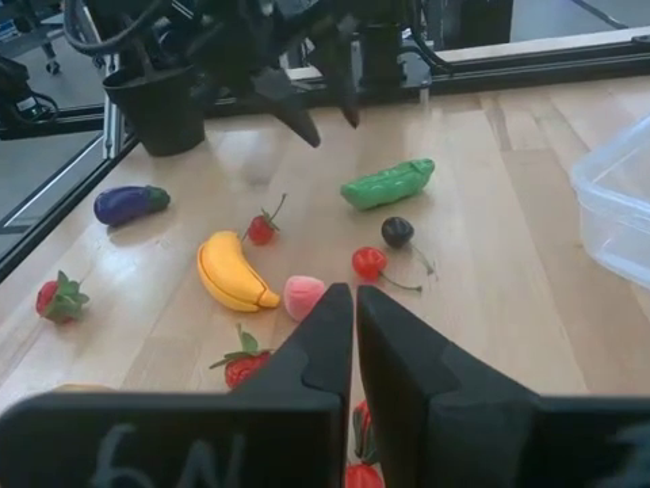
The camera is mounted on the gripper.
From the point at column 214, row 225, how far is the point at column 490, row 302 in centimeters?
25.8

If I'm looking through this camera, how far away is the point at column 358, row 415 in centimeters?
23.4

What distance separates the point at column 574, row 296 from the camera in centimeters?
29.4

What depth would a depth sensor at the camera report for the point at column 146, row 76 in centimeters?
55.1

Which lies at the greater depth: the point at column 217, row 376 or the point at column 436, row 149?
point at column 436, row 149

Depth reading at the point at column 214, row 225 in centimeters?
42.4

Compute the depth of the point at column 490, row 302 in camera coordinates. Use centimeters.
30.0

I'd like to know the distance between the point at column 217, row 376 and the point at column 436, row 149. Use centimeters.
32.7

